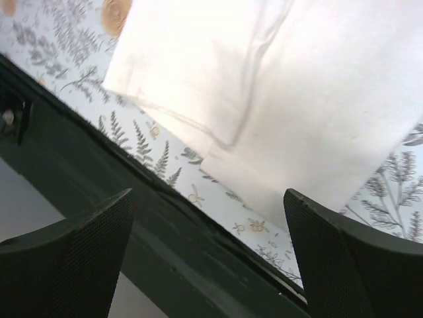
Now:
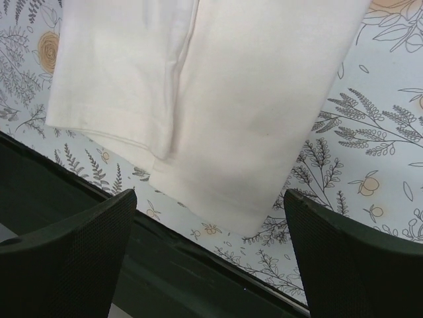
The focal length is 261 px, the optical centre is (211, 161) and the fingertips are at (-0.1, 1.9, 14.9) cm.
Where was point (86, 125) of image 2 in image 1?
[142, 95]
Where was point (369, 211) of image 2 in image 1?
out of view
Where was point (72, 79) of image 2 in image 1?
[139, 45]
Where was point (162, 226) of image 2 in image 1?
[201, 214]
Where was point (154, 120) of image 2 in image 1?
[224, 102]
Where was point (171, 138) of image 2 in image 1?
[239, 125]
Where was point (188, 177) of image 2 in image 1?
[247, 169]
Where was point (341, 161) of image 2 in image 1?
out of view
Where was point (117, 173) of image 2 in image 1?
[164, 151]
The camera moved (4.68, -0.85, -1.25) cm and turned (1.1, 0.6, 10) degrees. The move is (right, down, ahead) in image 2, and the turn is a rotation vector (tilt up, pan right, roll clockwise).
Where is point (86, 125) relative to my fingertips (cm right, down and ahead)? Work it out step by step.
Match in image 1: (142, 95)
Lens distortion: small
Corrected for the turn = (142, 95) rotated by (-1.1, -0.6, -10) degrees = (129, 113)
Disparity in x = 129 − 86 = 43 px
Pixels from centre = 129 − 211 = -82 px
Depth = (focal length × move right − pixels from centre × move ahead) / disparity = (261 × 4.68 − (-82) × (-1.25)) / 43 = (1221.48 − 102.5) / 43 = 1118.98 / 43 = 26.0 cm
Right of the camera ≈ -12.6 cm
Down from the camera ≈ -3.7 cm
From the fingertips = (right, down, depth) − fingertips = (-12.6, -3.7, 26.0) − (-0.1, 1.9, 14.9) = (-12.5, -5.6, 11.1) cm
If I closed now, would that point be between the fingertips? no
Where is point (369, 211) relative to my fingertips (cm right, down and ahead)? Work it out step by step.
Match in image 1: out of view, so can't triangulate
Estimated depth ≈ 17.9 cm
Right of the camera ≈ 11.0 cm
Down from the camera ≈ 3.4 cm
From the fingertips = (right, down, depth) − fingertips = (11.0, 3.4, 17.9) − (-0.1, 1.9, 14.9) = (11.1, 1.5, 3.0) cm
If I closed now, would that point be between the fingertips? no
